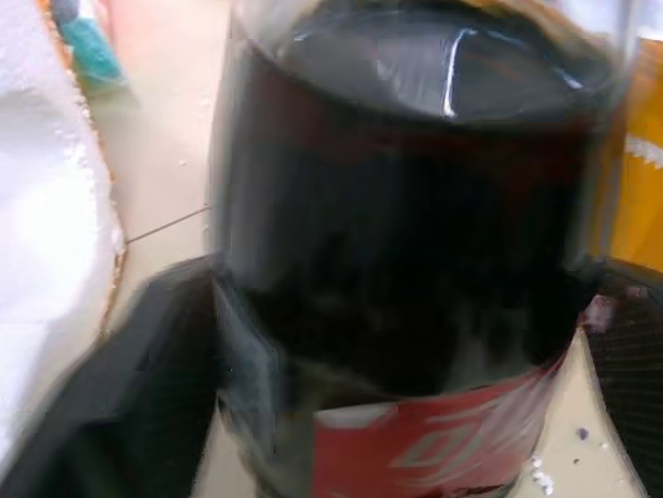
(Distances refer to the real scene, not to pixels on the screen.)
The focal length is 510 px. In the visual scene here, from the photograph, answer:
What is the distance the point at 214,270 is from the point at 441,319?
0.037m

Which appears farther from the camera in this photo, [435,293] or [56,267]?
[56,267]

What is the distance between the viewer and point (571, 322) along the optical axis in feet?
0.254

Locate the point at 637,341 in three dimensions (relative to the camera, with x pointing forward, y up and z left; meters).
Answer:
(0.073, -0.014, -0.044)

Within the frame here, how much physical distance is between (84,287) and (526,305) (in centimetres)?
15.5

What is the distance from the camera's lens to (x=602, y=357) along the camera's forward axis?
3.25 inches

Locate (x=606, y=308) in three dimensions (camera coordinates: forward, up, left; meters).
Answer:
(0.081, -0.010, -0.044)

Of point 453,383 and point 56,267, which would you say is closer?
point 453,383

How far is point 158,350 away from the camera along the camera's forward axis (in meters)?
0.065

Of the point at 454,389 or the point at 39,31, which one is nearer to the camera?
the point at 454,389

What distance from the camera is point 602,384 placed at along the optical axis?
83 millimetres

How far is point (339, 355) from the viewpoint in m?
0.064

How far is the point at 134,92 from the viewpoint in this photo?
0.898 ft

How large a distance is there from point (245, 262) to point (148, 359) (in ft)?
0.056

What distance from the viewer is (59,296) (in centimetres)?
16.5

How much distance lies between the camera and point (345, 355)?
0.064 metres

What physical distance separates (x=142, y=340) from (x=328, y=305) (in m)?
0.023

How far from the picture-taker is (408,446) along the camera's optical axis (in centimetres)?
6.8

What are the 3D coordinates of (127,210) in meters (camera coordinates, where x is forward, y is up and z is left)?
(0.218, 0.016, 0.085)

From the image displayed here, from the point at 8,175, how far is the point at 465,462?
142 millimetres
